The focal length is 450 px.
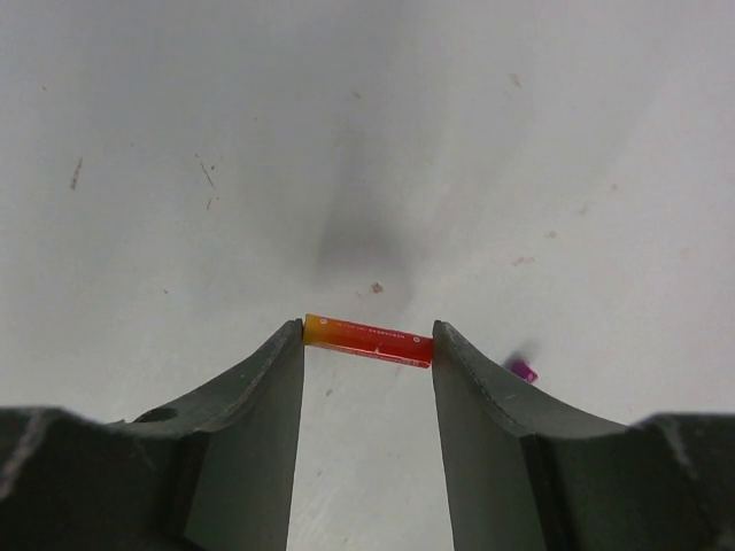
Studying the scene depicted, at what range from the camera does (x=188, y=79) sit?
134 mm

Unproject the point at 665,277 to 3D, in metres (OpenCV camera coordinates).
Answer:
(0.124, -0.001, 0.188)

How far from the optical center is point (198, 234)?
0.150 metres

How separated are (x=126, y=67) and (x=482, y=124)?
0.113 meters

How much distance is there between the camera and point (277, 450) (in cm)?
10.2

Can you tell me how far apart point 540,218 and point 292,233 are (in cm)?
9.2

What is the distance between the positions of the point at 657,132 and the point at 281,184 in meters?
0.139

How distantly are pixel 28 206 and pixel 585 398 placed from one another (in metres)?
0.227

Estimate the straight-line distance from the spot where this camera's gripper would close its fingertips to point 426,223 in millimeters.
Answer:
44

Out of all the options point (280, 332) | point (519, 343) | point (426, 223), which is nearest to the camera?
point (280, 332)

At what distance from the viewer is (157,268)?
5.95 inches

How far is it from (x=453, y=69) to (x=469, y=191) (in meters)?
0.041

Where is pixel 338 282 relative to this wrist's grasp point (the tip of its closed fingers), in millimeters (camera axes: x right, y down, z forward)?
(-11, -15, 14)

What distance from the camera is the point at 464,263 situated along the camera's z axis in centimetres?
17.0

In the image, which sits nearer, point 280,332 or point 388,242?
point 280,332

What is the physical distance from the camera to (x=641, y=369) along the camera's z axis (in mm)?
202

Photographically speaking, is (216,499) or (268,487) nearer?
(216,499)

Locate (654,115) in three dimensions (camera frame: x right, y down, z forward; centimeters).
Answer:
(10.3, -6.0, 16.3)

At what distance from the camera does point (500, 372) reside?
9.7 centimetres

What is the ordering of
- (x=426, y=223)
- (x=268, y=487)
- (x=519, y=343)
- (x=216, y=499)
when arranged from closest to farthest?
(x=216, y=499)
(x=268, y=487)
(x=426, y=223)
(x=519, y=343)

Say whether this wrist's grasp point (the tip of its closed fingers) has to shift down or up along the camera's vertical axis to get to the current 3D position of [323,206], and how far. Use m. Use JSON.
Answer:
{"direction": "up", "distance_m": 0.042}

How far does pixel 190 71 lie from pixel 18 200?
6.6cm

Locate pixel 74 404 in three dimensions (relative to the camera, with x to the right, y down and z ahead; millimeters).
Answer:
(-109, 46, 163)

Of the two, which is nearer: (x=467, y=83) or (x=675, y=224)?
(x=467, y=83)

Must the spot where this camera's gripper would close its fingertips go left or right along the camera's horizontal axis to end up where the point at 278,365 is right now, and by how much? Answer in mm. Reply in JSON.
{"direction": "left", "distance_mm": 21}

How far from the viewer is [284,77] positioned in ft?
0.453

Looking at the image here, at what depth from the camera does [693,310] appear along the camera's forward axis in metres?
0.196
